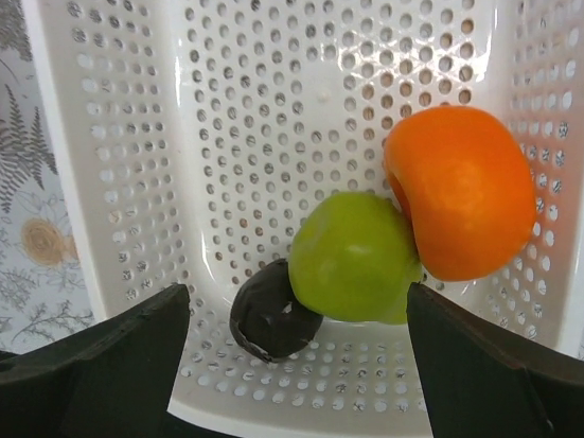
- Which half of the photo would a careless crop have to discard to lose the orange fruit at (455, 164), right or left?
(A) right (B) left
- (A)
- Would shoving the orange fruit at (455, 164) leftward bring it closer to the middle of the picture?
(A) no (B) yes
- (B)
